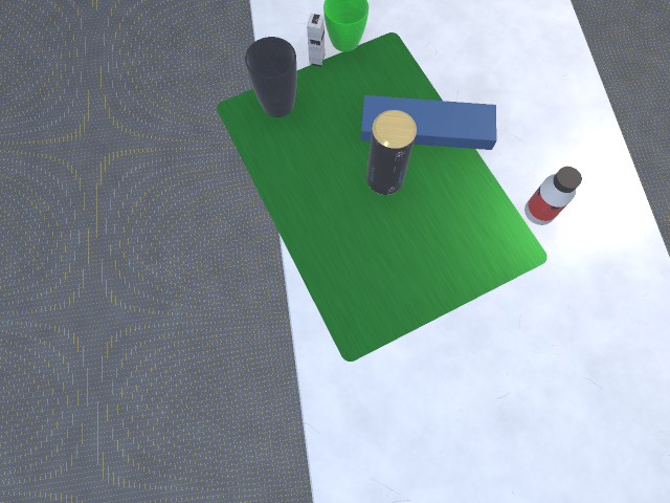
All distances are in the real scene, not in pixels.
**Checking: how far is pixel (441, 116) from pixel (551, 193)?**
approximately 19.4 cm

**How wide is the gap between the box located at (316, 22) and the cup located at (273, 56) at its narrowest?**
approximately 5.1 cm

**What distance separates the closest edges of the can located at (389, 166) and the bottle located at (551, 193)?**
approximately 17.3 cm

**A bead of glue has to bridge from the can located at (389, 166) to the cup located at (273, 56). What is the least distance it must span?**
approximately 14.1 cm

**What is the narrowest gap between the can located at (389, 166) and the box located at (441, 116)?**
approximately 3.4 cm

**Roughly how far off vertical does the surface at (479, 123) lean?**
approximately 90°

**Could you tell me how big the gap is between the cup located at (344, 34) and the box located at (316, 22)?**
approximately 1.0 cm

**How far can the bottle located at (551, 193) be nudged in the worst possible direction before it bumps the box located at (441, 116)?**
approximately 9.1 cm

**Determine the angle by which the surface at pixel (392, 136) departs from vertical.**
approximately 89°

